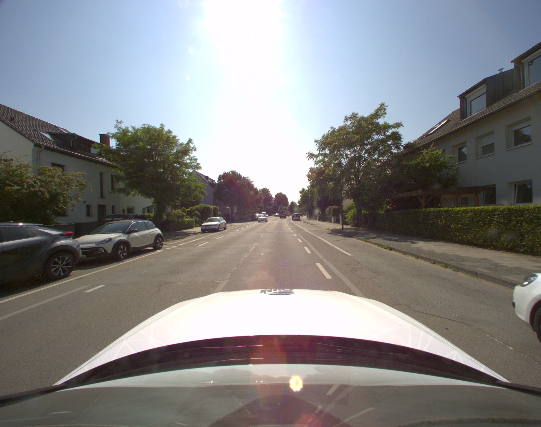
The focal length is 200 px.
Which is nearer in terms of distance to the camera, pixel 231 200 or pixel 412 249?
pixel 412 249

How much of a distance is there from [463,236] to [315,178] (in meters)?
11.8

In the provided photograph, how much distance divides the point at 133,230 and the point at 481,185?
18.8 metres

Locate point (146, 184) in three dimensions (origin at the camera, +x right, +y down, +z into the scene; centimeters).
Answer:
(-1068, -231, 1688)

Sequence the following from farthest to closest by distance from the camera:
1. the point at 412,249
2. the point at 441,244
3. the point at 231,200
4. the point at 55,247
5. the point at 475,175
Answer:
1. the point at 231,200
2. the point at 475,175
3. the point at 441,244
4. the point at 412,249
5. the point at 55,247

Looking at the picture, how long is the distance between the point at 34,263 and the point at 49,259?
31cm

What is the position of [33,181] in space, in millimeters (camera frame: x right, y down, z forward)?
(-10607, -1323, 8920)

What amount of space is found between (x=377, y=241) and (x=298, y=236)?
180 inches

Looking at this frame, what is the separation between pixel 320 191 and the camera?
19.1 m

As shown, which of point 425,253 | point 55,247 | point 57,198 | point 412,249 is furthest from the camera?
point 57,198

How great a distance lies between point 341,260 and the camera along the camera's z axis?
20.8 ft

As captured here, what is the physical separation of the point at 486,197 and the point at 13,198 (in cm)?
2497

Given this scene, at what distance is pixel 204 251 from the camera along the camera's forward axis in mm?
8107

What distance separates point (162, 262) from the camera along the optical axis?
253 inches

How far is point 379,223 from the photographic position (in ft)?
48.1

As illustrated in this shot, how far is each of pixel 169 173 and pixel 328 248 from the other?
1686 centimetres

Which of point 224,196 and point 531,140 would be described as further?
point 224,196

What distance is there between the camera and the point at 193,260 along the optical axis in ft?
21.4

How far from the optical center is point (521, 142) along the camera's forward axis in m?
11.0

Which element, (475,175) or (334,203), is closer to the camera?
(475,175)

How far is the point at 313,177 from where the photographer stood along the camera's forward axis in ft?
62.1

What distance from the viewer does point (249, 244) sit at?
986 cm

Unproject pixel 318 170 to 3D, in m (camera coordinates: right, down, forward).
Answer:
(4.47, -4.20, 20.60)
